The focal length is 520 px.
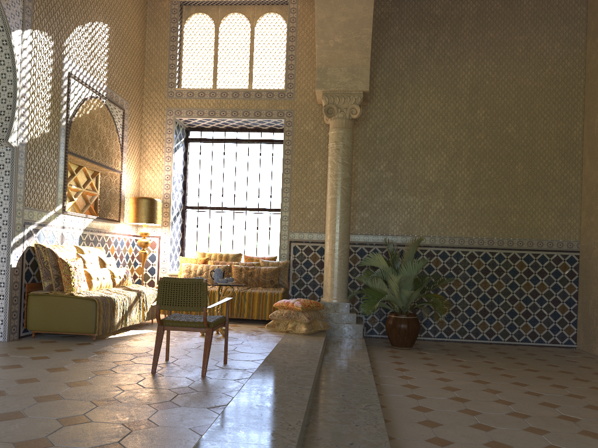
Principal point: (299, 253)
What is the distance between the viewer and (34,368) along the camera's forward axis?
6433 mm

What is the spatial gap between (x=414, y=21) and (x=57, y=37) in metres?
8.12

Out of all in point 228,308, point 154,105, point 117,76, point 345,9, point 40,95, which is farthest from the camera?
point 154,105

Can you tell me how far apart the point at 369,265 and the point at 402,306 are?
118 centimetres

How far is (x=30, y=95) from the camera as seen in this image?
28.2 ft

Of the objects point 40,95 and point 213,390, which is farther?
point 40,95

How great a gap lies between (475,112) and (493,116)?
0.46 m

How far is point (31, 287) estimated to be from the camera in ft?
28.6

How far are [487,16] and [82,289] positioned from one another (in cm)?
1106

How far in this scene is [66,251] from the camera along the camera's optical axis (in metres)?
9.18

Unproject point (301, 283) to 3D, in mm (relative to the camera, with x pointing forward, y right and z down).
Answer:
(12814, 65, 753)

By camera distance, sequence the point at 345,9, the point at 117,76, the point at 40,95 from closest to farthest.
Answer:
the point at 40,95 < the point at 345,9 < the point at 117,76

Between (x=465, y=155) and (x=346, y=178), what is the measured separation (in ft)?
10.1

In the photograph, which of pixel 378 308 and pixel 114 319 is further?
pixel 378 308

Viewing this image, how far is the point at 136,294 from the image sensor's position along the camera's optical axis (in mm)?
9995

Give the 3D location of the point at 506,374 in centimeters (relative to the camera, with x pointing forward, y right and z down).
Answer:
(899, 360, 211)

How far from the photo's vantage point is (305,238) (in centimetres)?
1281

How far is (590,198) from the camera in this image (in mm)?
11808

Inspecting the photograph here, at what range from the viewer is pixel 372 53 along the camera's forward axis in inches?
502

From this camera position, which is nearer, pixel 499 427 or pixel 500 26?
pixel 499 427

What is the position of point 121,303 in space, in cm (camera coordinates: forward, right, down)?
(929, -318, 90)

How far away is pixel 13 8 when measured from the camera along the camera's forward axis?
809cm

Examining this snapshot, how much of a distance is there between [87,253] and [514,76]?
10.5m
